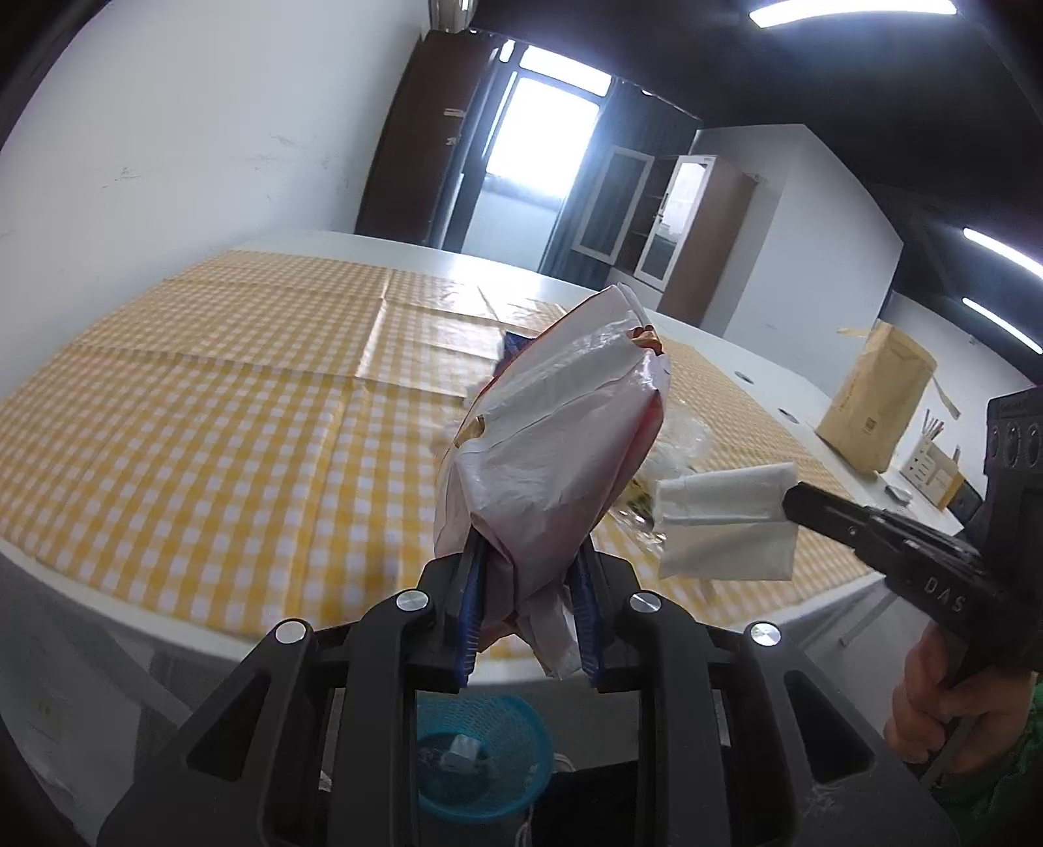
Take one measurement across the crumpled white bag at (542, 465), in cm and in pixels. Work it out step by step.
True size ≈ 4.7 cm
Endpoints: (456, 437), (621, 492)
Size in the image = sqrt((621 - 456)^2 + (492 - 437)^2) = 174 px
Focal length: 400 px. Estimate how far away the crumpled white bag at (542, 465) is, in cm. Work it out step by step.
Distance from the camera = focal length * true size / size in the image = 400 * 4.7 / 174 = 10.8 cm
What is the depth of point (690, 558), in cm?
17.7
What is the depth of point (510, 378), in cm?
11.6
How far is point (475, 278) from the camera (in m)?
0.886
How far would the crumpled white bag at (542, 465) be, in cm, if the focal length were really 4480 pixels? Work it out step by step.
Distance from the camera = focal length * true size / size in the image = 4480 * 4.7 / 174 = 121.0 cm
